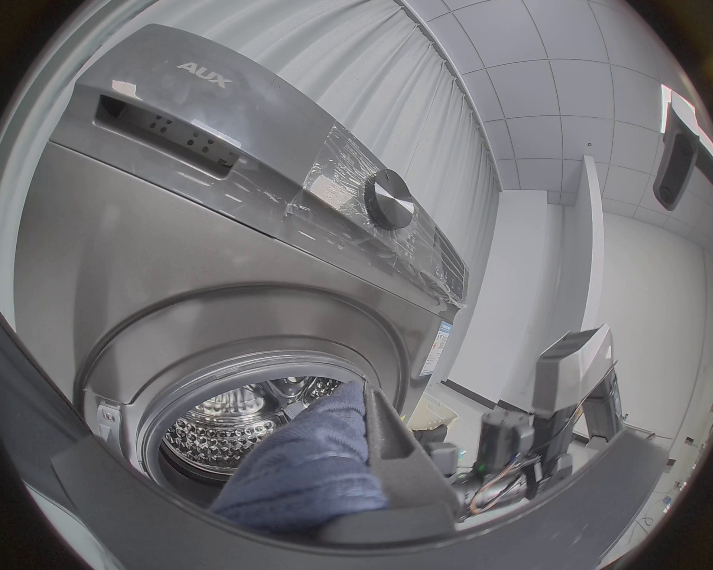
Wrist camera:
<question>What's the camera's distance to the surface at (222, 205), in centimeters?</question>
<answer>Approx. 10.0 centimeters</answer>
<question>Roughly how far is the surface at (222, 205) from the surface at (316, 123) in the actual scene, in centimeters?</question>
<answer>Approx. 9.9 centimeters</answer>
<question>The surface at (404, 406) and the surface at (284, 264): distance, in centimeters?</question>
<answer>Approx. 33.7 centimeters</answer>
